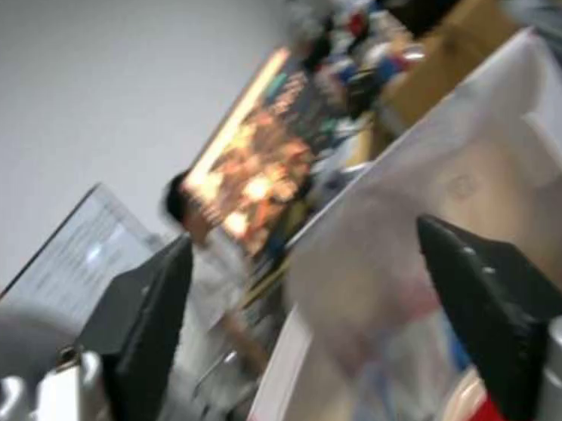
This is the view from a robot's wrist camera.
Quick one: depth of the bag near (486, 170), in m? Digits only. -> 0.352
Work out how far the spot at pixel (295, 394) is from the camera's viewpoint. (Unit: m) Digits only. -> 0.436
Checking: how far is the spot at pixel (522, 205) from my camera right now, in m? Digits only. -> 0.351
